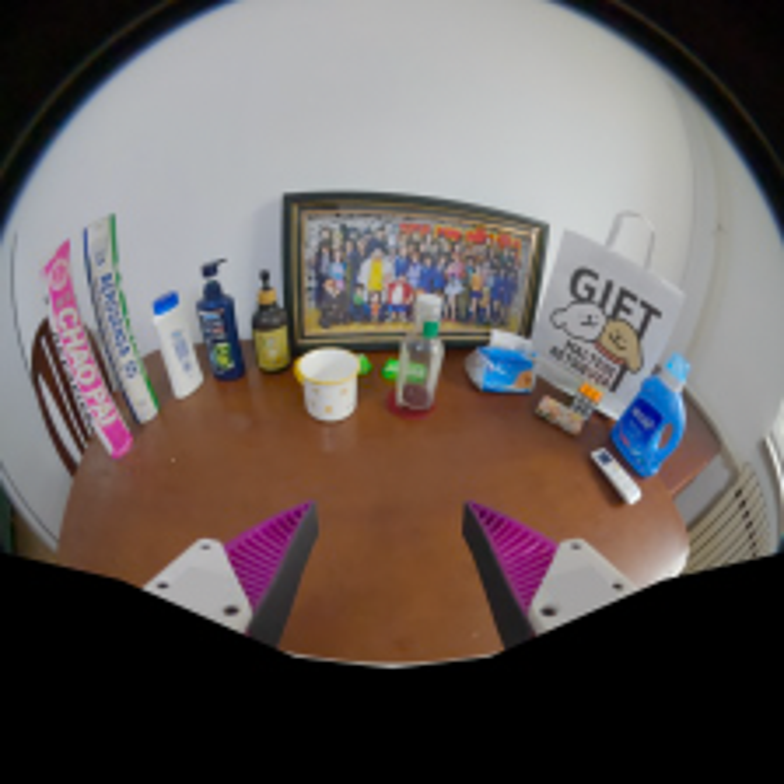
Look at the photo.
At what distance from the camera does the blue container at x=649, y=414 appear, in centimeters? Looks like 41.7 cm.
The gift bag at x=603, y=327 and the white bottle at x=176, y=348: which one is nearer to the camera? Going with the white bottle.
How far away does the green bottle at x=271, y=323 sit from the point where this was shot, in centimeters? That's 51.6 cm.
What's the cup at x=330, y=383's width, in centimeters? I'd say 8.0 cm.
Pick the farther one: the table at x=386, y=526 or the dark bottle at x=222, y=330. The dark bottle.
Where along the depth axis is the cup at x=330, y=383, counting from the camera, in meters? Roughly 0.440 m.
